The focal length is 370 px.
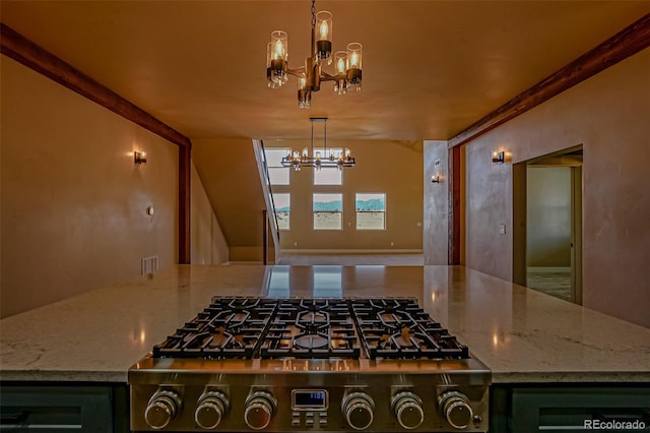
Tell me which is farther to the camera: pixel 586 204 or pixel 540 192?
pixel 540 192

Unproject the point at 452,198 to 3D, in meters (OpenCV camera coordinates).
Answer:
(2.20, -0.31, 6.33)

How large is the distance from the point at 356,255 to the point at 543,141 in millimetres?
8217

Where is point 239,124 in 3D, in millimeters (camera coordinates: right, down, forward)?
(-1219, -1305, 5211)

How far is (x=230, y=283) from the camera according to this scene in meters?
2.09

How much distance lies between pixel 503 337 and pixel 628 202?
94.4 inches

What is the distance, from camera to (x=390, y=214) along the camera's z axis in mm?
12633

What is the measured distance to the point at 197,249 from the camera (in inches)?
269

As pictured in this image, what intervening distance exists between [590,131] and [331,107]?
260cm

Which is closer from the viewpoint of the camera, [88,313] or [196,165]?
[88,313]

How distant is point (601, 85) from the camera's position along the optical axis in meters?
3.04

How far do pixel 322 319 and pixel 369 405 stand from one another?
483mm

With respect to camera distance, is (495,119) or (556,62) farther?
(495,119)

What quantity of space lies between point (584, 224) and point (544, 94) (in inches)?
52.5

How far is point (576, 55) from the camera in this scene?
9.84 ft

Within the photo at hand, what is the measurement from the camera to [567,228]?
820 cm

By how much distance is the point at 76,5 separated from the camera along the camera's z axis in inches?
89.3

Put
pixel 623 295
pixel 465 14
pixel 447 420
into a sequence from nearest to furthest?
pixel 447 420, pixel 465 14, pixel 623 295

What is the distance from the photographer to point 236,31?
258cm

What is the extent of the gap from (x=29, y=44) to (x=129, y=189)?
196 centimetres

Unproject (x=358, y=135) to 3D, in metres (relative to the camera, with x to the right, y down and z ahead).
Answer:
(0.54, -1.33, 6.03)

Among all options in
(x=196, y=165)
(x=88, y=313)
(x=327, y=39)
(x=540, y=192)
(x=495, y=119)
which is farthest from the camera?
(x=540, y=192)

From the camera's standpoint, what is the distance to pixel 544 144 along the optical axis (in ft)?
12.8
